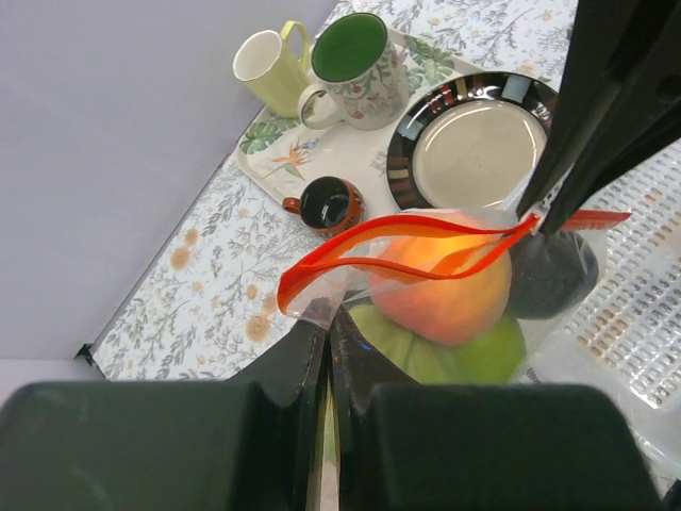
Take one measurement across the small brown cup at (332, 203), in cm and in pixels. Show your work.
Physical size ≈ 8.2 cm
Edges: (302, 219), (358, 190)
Size in pixels = sqrt((358 - 302)^2 + (219 - 190)^2) = 63 px
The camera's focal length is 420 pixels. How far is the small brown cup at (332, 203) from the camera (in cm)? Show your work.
Depth = focal length * physical size / size in pixels = 420 * 8.2 / 63 = 54.7 cm
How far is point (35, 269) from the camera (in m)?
0.607
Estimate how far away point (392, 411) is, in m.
0.033
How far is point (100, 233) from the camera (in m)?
0.649
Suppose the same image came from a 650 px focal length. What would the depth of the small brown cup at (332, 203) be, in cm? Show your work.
Depth = focal length * physical size / size in pixels = 650 * 8.2 / 63 = 84.6 cm
